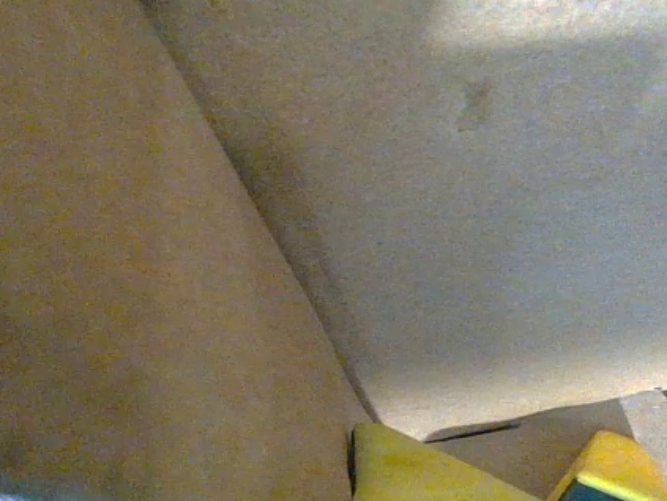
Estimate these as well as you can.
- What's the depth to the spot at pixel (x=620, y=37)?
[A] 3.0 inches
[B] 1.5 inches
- A
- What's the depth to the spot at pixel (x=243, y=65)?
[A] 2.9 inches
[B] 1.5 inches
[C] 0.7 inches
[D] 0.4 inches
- A
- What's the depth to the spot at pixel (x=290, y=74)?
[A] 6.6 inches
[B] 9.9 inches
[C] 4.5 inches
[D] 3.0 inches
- D
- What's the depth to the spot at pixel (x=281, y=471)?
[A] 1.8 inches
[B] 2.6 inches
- B
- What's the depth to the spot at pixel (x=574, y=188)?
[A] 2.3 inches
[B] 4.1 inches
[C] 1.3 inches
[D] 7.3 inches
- B
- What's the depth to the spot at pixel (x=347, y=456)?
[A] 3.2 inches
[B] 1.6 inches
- A
